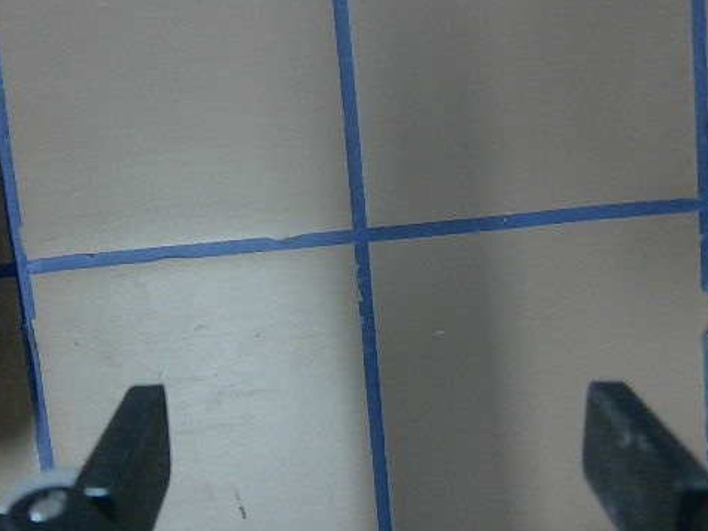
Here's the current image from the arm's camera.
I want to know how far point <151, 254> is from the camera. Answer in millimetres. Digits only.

478

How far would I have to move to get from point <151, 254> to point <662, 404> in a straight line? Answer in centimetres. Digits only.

37.4

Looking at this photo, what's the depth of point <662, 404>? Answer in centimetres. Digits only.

50.7

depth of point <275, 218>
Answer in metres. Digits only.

0.478

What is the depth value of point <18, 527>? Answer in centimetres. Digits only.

9.4

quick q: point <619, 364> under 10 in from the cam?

No

